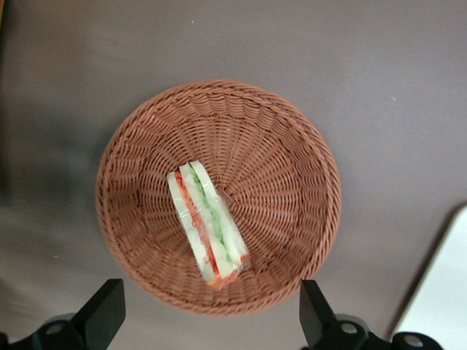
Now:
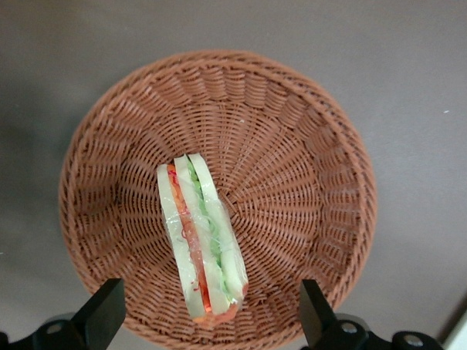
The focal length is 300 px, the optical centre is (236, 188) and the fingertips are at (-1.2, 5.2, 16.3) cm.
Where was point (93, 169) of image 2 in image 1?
[119, 183]
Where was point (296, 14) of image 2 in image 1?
[260, 37]
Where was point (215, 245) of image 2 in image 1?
[217, 229]
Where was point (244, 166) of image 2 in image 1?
[234, 165]
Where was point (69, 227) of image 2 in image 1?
[108, 230]
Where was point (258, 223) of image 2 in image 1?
[252, 208]
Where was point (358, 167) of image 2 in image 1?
[321, 157]
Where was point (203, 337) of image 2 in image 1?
[220, 301]
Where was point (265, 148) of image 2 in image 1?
[249, 149]
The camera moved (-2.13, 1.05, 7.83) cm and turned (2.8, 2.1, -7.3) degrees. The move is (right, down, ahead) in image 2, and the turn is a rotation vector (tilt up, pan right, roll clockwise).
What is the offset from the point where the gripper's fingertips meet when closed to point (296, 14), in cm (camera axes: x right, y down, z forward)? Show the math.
In image 1: (260, 37)
Lens distortion: small
Without the rotation = (260, 37) rotated by (-2.8, -2.1, 7.3) degrees = (266, 59)
Shift in y = 59 - 14 = 45 px
Pixels from centre = 59 - 188 = -129 px
Depth = (focal length × move down - pixels from centre × move ahead) / shift = (300 × 1.05 - (-129) × 7.83) / 45 = (315 - (-1010.07)) / 45 = 1325.07 / 45 = 29.4 cm
Right of the camera ≈ 5.8 cm
Down from the camera ≈ -17.3 cm
Offset = (right, down, depth) - fingertips = (5.8, -17.3, 29.4) - (-1.2, 5.2, 16.3) = (7.0, -22.5, 13.1) cm
Between the fingers? no
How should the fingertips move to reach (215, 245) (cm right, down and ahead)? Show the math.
In image 1: (217, 229)
Lens distortion: small
Without the rotation = (217, 229) rotated by (-2.8, -2.1, 7.3) degrees = (200, 241)
Shift in x = 200 - 215 = -15 px
Pixels from centre = 200 - 236 = -36 px
Depth = (focal length × move right - pixels from centre × move ahead) / shift = (300 × (-2.13) - (-36) × 7.83) / (-15) = (-639 - (-281.88)) / (-15) = -357.12 / (-15) = 23.8 cm
Right of the camera = (x - centre x) × depth / focal length = (215 - 236) × 23.8 / 300 = -1.7 cm
Down from the camera = (y - centre y) × depth / focal length = (245 - 188) × 23.8 / 300 = 4.5 cm
Offset = (right, down, depth) - fingertips = (-1.7, 4.5, 23.8) - (-1.2, 5.2, 16.3) = (-0.5, -0.7, 7.5) cm
Between the fingers? no
